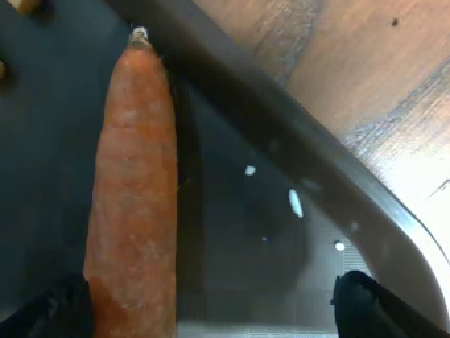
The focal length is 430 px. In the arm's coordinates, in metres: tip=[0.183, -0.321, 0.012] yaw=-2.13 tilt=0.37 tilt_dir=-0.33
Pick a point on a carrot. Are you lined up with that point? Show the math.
Carrot: pixel (129, 260)
Spot straight below the gripper: (213, 265)
Error right in the picture ≈ -0.017 m
Error up in the picture ≈ 0.008 m
Picture right, in the arm's axes = (cos(yaw), sin(yaw)) = (cos(-2.13), sin(-2.13)) = (-0.531, -0.848)
Picture up, in the arm's axes = (-sin(yaw), cos(yaw)) = (0.848, -0.531)
Move = error right * picture right + error up * picture up = -0.017 * (-0.531, -0.848) + 0.008 * (0.848, -0.531) = (0.016, 0.010) m
Target = tip + move = (0.183, -0.321) + (0.016, 0.010) = (0.199, -0.311) m
Length of the move = sqrt(0.016^2 + 0.010^2) = 0.019 m
Lined up (within 0.02 m)? 0.019 < 0.02, so yes
